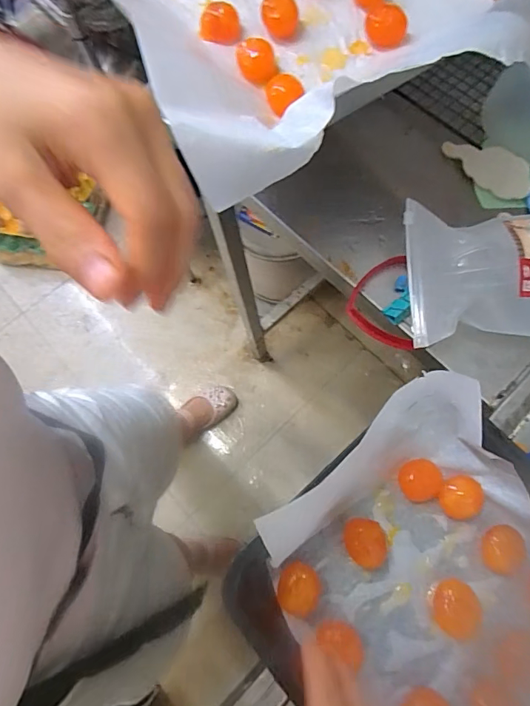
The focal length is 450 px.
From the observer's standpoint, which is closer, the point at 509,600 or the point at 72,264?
the point at 72,264

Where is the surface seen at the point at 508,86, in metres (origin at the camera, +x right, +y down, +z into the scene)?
(0.252, -0.275, 0.443)

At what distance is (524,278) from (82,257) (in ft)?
1.12

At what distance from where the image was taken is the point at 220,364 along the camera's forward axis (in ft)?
4.33

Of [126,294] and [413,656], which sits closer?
[126,294]

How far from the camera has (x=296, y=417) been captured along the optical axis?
50.45 inches

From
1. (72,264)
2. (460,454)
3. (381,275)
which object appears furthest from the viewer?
(381,275)

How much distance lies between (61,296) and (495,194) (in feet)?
4.28

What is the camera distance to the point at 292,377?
4.384 feet

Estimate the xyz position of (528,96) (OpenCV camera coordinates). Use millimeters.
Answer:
(261, -254, 425)

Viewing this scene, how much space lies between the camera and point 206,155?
27.6 cm

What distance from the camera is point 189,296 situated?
136.7cm

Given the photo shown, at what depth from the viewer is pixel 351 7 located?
1.191 feet

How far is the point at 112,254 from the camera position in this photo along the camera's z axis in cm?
16.7

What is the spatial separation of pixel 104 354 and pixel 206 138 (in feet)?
3.89

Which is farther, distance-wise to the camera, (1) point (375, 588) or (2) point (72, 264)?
(1) point (375, 588)

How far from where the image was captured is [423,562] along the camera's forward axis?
1.131 feet

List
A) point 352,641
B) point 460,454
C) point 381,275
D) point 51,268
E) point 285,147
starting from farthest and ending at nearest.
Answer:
point 51,268, point 381,275, point 460,454, point 352,641, point 285,147

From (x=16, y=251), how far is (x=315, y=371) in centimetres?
97.0

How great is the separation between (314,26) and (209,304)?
103.4 centimetres

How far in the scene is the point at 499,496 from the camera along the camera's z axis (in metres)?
0.34

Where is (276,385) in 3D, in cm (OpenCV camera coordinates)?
(3.6, 8.7, 130.1)

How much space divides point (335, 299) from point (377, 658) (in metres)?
1.05
